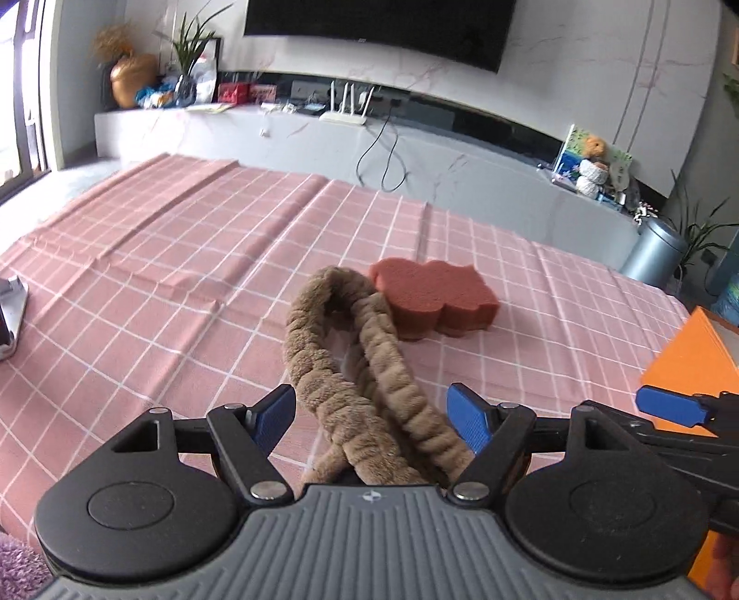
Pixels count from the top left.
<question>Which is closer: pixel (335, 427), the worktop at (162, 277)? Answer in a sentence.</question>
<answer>Measured from the camera, the closer of pixel (335, 427) and the worktop at (162, 277) is pixel (335, 427).</answer>
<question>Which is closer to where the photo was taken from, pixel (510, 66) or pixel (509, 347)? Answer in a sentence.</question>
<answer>Checking pixel (510, 66) against pixel (509, 347), the one with less depth is pixel (509, 347).</answer>
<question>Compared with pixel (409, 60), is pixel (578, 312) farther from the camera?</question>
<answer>No</answer>
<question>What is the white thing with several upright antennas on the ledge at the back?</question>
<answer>It looks like a Wi-Fi router.</answer>
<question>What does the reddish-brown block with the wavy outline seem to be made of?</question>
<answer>Sponge or foam</answer>
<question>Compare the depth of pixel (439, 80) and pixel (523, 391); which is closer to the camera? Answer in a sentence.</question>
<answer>Between pixel (439, 80) and pixel (523, 391), the one closer to the camera is pixel (523, 391).</answer>
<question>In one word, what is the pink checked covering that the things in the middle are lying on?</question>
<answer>Tablecloth</answer>
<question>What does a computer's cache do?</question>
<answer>It keeps frequently used data close at hand so the computer can get to it faster.</answer>
